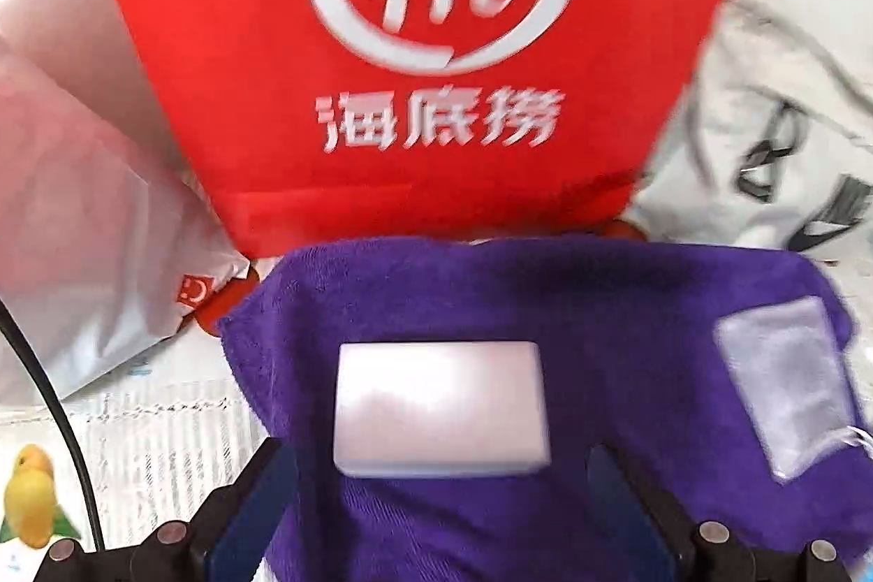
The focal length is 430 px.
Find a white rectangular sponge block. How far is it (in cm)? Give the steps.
Location: (441, 409)
Edge pixels: (334, 411), (546, 409)
Span in pixels = sqrt((546 - 334)^2 + (411 - 409)^2) = 212 px
Physical span ≈ 8.1 cm
Distance from the camera = focal length * physical span / span in pixels = 430 * 8.1 / 212 = 16.4 cm
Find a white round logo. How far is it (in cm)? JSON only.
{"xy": [422, 33], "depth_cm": 12.0}
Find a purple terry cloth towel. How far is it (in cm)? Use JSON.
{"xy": [450, 543], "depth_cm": 16.7}
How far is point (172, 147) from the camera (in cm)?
17.2
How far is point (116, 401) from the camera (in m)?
0.185
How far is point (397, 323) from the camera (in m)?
0.200
